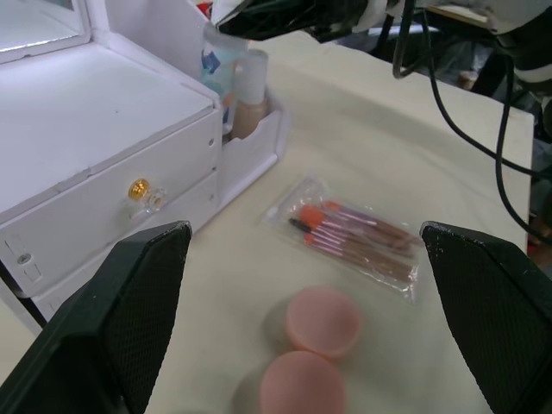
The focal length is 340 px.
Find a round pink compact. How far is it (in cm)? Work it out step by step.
Pixel: (302, 384)
Opposite edges: (262, 382), (342, 382)
Apparent span = 342 - 262 = 80 px
True span: about 5.2 cm
Distance from the camera = focal length * true span / apparent span = 340 * 5.2 / 80 = 22.1 cm
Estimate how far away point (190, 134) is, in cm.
23.0
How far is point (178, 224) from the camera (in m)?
0.10
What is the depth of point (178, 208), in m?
0.25
